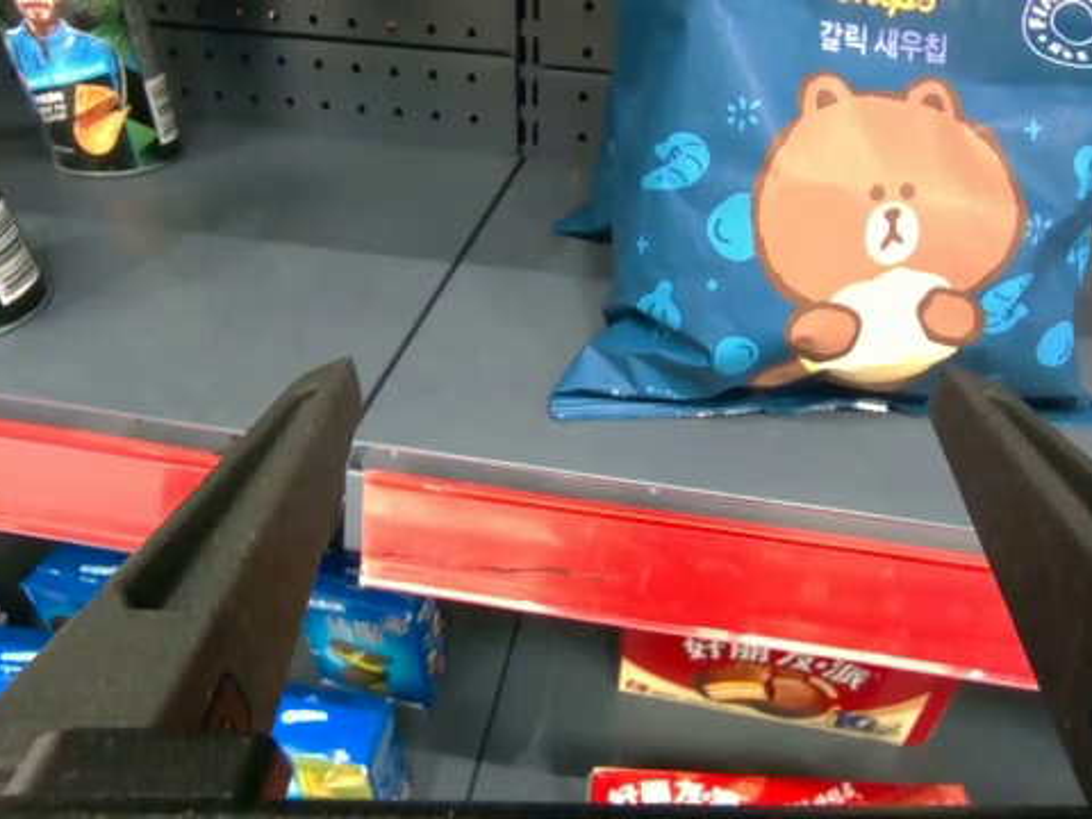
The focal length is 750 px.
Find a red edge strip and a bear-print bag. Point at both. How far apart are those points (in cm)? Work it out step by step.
Red edge strip: pixel (674, 572), depth: about 23.0 cm
Bear-print bag: pixel (840, 205), depth: about 21.0 cm
Offset in the image plane: about 11.7 cm
Depth offset = 23.0 - 21.0 = 2.0 cm
Total distance = sqrt(offset in the image plane^2 + depth offset^2) = sqrt(11.7^2 + 2.0^2) = 11.9 cm
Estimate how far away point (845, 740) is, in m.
0.551
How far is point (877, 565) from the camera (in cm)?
22.0
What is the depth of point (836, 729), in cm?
55.7
